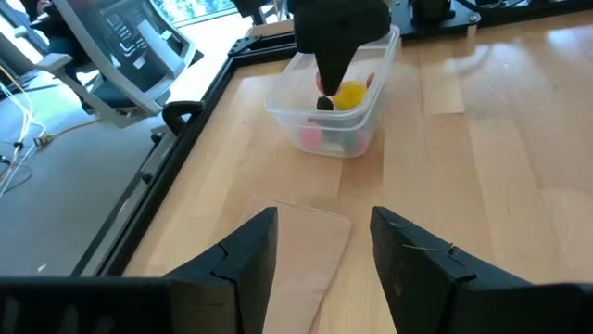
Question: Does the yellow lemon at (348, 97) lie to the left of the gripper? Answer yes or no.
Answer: No.

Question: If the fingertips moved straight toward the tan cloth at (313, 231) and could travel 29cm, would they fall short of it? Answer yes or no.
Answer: No.

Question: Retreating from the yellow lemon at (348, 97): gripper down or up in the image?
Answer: down

